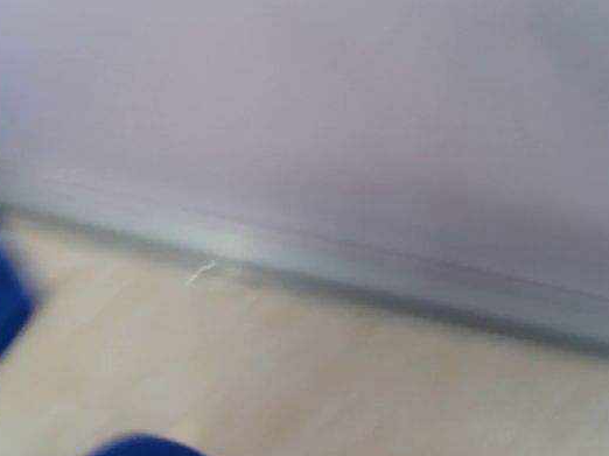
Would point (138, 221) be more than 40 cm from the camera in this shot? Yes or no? no
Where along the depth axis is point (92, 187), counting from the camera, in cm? around 26.9 cm
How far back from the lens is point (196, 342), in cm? around 24.1 cm
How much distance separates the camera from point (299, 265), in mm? around 266 mm
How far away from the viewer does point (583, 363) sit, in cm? around 24.5 cm
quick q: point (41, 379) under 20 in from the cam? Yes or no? yes
